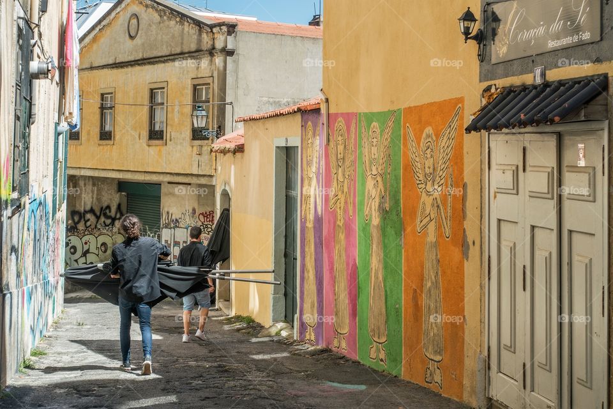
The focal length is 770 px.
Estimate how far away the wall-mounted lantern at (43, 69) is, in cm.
848.4
